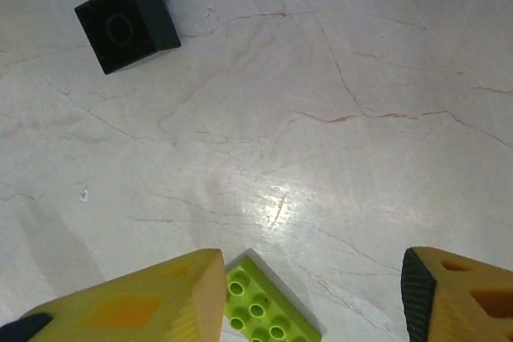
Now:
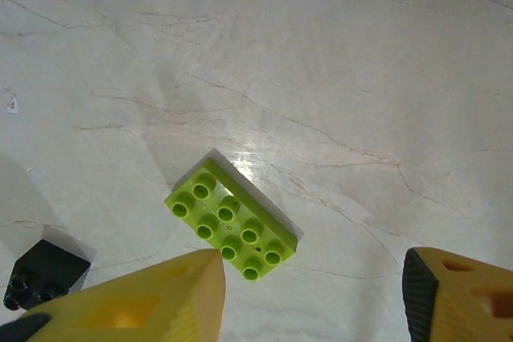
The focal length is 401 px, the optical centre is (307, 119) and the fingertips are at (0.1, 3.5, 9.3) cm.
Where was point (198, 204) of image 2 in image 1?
[233, 298]
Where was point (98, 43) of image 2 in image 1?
[158, 152]
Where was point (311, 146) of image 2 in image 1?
[338, 254]
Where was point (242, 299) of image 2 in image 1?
out of view
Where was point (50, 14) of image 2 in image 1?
[121, 127]
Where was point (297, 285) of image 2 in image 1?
out of view
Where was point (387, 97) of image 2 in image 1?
[407, 218]
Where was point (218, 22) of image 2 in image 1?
[260, 144]
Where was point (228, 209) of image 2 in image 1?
[259, 306]
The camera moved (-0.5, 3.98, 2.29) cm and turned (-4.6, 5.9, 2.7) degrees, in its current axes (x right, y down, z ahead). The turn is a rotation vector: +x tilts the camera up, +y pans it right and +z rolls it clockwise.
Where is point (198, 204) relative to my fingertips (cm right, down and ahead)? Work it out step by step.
Same point in image 1: (233, 298)
Lens distortion: small
Without the rotation = (233, 298) rotated by (4.6, -5.9, -2.7) degrees = (200, 268)
Shift in y = 268 − 204 = 64 px
Pixels from centre = 268 − 119 = 149 px
Depth = (focal length × move down − pixels from centre × move ahead) ÷ shift = (401 × 3.98 − 149 × 2.29) ÷ 64 = (1595.98 − 341.21) ÷ 64 = 1254.77 ÷ 64 = 19.6 cm
Right of the camera = (x − centre x) × depth ÷ focal length = (198 − 307) × 19.6 ÷ 401 = -5.3 cm
Down from the camera = (y − centre y) × depth ÷ focal length = (204 − 119) × 19.6 ÷ 401 = 4.2 cm
From the fingertips = (right, down, depth) − fingertips = (-5.3, 4.2, 19.6) − (0.1, 3.5, 9.3) = (-5.4, 0.7, 10.3) cm
Between the fingers? no
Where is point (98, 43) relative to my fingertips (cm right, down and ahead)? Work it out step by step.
Same point in image 1: (158, 152)
Lens distortion: small
Without the rotation = (158, 152) rotated by (4.6, -5.9, -2.7) degrees = (111, 129)
Shift in y = 129 − 43 = 86 px
Pixels from centre = 129 − 119 = 10 px
Depth = (focal length × move down − pixels from centre × move ahead) ÷ shift = (401 × 3.98 − 10 × 2.29) ÷ 86 = (1595.98 − 22.9) ÷ 86 = 1573.08 ÷ 86 = 18.3 cm
Right of the camera = (x − centre x) × depth ÷ focal length = (98 − 307) × 18.3 ÷ 401 = -9.5 cm
Down from the camera = (y − centre y) × depth ÷ focal length = (43 − 119) × 18.3 ÷ 401 = -3.5 cm
From the fingertips = (right, down, depth) − fingertips = (-9.5, -3.5, 18.3) − (0.1, 3.5, 9.3) = (-9.6, -7.0, 9.0) cm
Between the fingers? no
